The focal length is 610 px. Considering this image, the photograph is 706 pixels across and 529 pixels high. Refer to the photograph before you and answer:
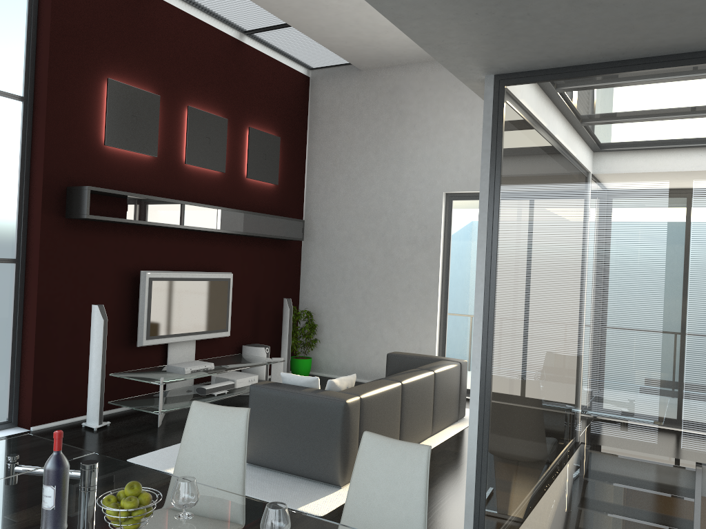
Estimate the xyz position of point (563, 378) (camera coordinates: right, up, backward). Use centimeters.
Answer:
(104, -57, -303)

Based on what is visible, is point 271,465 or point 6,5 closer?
point 271,465

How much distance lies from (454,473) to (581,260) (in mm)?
2641

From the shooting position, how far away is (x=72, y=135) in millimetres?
5876

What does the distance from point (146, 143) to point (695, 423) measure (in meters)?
5.74

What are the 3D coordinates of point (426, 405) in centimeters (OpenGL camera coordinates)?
(70, -134, -581)

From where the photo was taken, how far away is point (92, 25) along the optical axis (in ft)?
19.7

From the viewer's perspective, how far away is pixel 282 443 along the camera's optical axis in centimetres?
473

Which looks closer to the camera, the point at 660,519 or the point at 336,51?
the point at 660,519

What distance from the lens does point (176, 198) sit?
23.2 feet

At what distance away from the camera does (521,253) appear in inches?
124

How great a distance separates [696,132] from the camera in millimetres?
2775

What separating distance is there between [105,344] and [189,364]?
1.05m

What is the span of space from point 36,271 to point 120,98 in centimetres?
196

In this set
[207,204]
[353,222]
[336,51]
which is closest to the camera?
[207,204]

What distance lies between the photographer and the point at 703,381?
274 centimetres

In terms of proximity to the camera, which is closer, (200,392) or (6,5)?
(6,5)

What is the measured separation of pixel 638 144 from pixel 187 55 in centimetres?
568

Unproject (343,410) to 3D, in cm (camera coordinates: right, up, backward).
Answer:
(-7, -107, -449)

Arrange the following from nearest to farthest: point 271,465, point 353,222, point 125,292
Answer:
1. point 271,465
2. point 125,292
3. point 353,222

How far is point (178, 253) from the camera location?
7.12 meters

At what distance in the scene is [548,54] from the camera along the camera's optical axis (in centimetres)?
290

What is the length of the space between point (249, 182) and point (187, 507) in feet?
21.0
